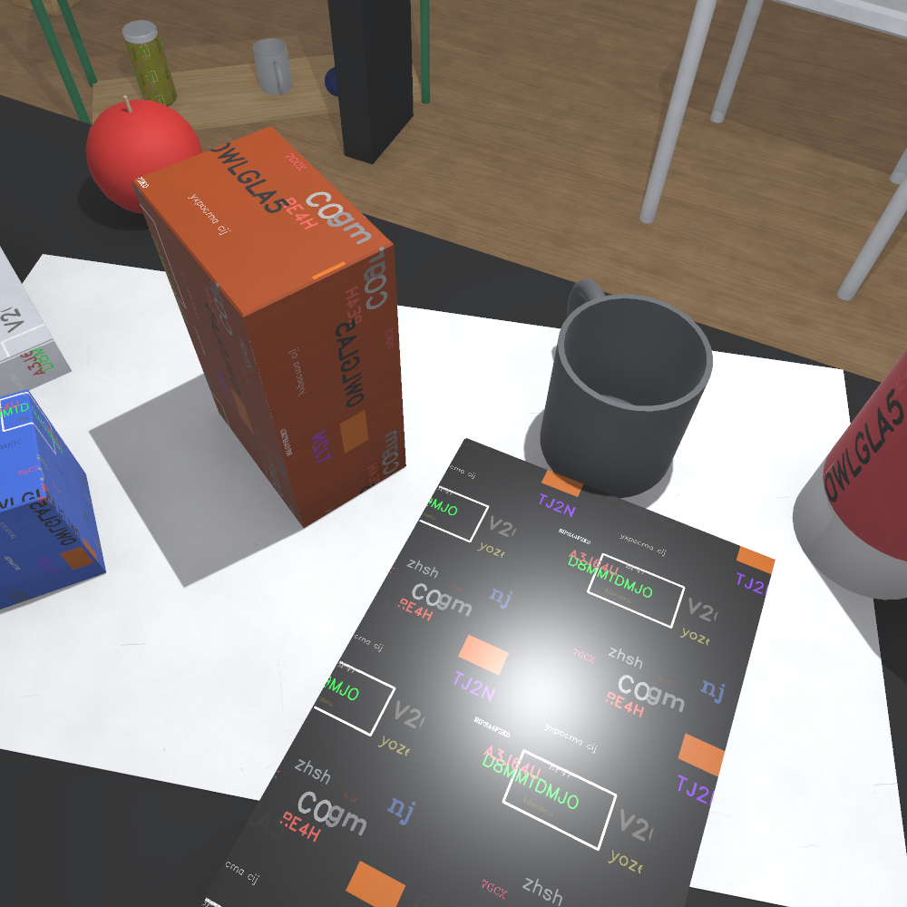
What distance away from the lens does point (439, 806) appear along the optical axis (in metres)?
0.318

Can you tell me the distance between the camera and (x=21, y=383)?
44.8 centimetres

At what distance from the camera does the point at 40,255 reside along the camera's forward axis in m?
0.519

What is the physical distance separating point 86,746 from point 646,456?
0.291 meters

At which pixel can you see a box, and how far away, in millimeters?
(286, 315), 291 millimeters

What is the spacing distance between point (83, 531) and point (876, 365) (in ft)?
4.218

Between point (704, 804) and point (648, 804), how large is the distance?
23mm

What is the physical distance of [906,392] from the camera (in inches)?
12.39

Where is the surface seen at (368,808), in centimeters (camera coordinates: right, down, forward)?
(-3.4, 14.4, 31.7)

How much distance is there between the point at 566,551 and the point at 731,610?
0.081 meters

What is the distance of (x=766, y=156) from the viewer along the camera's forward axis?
1.607 metres

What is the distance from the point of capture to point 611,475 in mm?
404

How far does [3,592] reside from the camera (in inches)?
14.55

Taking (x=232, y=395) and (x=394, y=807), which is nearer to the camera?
(x=394, y=807)

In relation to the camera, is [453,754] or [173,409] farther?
[173,409]

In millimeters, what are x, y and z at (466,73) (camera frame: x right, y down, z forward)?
(29, -852, 1756)

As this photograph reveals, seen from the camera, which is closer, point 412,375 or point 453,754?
point 453,754

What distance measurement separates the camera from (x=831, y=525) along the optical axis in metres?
0.379
